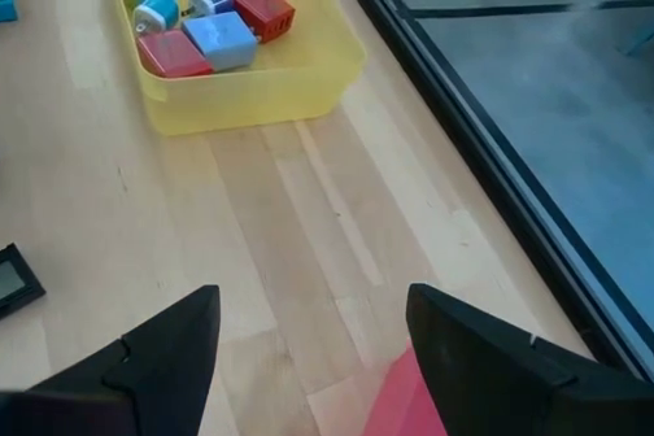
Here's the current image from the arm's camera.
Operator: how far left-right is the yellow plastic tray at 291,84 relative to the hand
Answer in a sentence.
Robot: The left/right displacement of the yellow plastic tray at 291,84 relative to the tool tip is 0.2 cm to the left.
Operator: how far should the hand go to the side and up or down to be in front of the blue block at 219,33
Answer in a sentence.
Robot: The alignment correction needed for the blue block at 219,33 in the end effector's frame is 6.5 cm to the left and 8.9 cm up.
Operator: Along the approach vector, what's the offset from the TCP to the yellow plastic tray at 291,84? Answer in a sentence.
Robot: The gripper's remaining advance to be level with the yellow plastic tray at 291,84 is 26.0 cm.
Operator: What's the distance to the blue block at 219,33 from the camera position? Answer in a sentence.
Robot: Along the camera's viewing axis, the blue block at 219,33 is 37.5 cm out.
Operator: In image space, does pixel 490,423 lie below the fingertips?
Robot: Yes.
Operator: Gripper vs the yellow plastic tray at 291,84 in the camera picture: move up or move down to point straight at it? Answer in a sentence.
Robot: Aiming the end effector at the yellow plastic tray at 291,84 requires, in the camera image, a move up.
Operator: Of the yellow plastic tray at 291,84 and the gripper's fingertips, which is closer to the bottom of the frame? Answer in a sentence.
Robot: The gripper's fingertips are nearer the bottom of the frame than the yellow plastic tray at 291,84.
